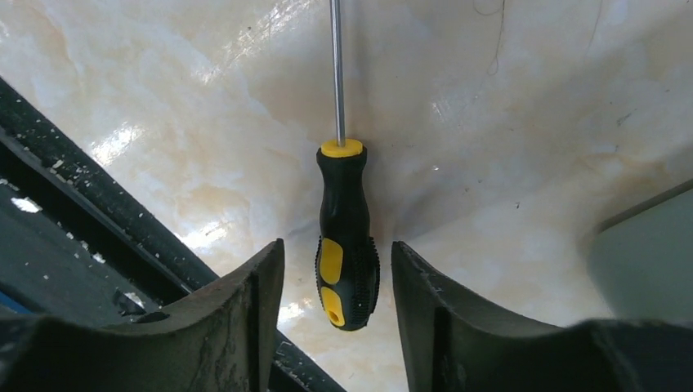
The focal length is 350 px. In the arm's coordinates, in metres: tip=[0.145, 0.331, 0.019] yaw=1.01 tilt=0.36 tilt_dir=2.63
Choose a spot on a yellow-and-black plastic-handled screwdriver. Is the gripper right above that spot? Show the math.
Yellow-and-black plastic-handled screwdriver: pixel (347, 265)
Spot straight below the gripper: (337, 247)
Error right in the image ≈ 0.004 m
Error up in the image ≈ 0.003 m
Image right, in the arm's axes = (cos(yaw), sin(yaw)) = (cos(1.01), sin(1.01)) = (0.532, 0.847)
Image up, in the arm's axes = (-sin(yaw), cos(yaw)) = (-0.847, 0.532)
Move = error right × image right + error up × image up = 0.004 × (0.532, 0.847) + 0.003 × (-0.847, 0.532) = (0.000, 0.005) m
New position = tip + move = (0.145, 0.331) + (0.000, 0.005) = (0.145, 0.336) m
Length of the move = √(0.000² + 0.005²) = 0.005 m
Lined up (within 0.02 m)? 0.005 < 0.02, so yes
